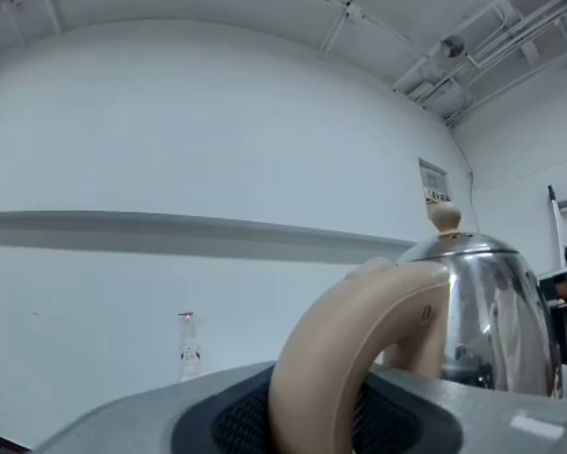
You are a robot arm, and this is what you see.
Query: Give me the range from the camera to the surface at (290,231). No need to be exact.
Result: ~109 cm
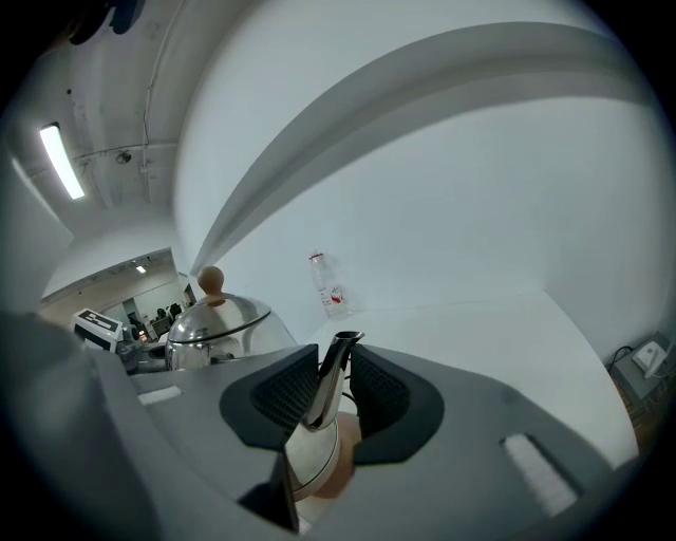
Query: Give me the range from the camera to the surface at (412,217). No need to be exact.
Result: ~41 cm
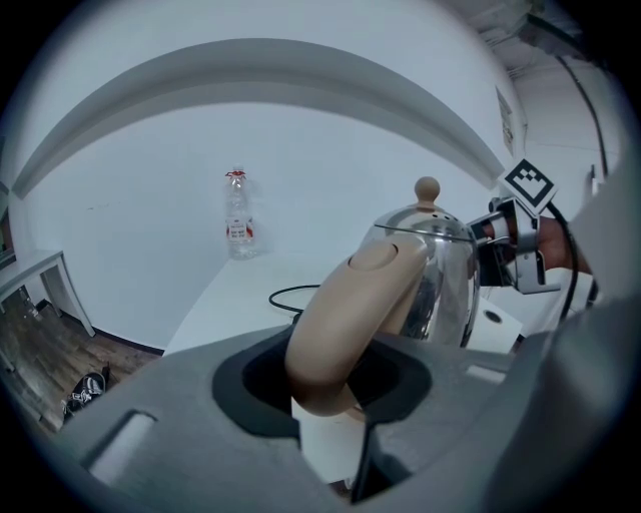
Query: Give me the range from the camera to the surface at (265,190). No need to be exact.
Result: ~49 cm
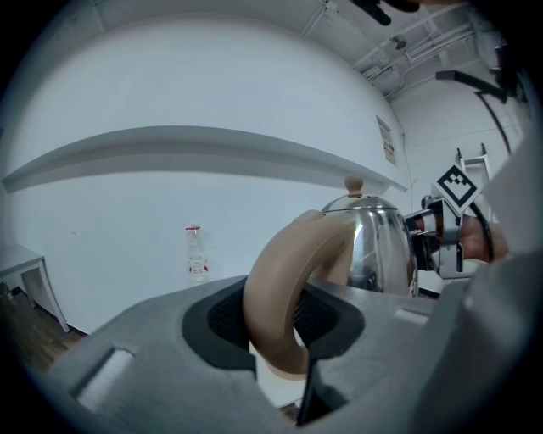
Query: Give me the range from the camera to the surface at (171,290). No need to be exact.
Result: ~52 cm
